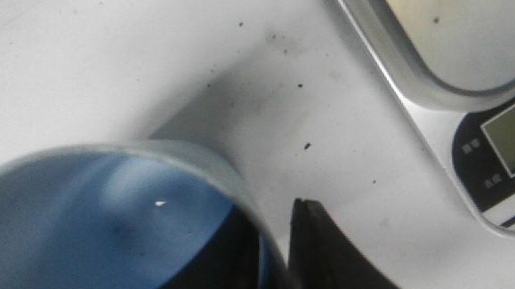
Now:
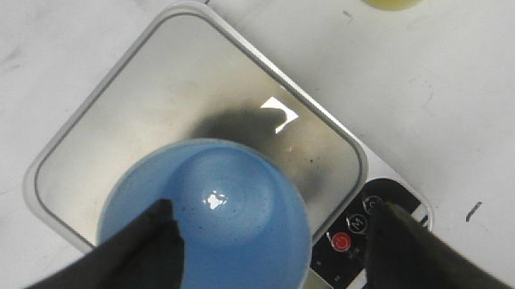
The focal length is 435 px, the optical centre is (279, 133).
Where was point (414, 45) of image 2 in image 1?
out of view
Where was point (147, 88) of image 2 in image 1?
out of view
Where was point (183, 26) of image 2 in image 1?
out of view
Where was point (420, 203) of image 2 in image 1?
out of view
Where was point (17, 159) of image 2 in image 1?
out of view
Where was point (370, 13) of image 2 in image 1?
out of view
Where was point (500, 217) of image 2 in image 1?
out of view
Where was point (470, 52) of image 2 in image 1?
out of view
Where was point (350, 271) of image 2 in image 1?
out of view
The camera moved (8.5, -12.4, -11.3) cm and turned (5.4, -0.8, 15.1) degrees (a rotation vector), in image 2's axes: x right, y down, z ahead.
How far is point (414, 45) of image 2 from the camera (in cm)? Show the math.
In image 1: out of view, so can't triangulate
Estimated depth ~ 27.3 cm
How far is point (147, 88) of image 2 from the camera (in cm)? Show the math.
In image 1: out of view, so can't triangulate
Estimated depth ~ 23.1 cm
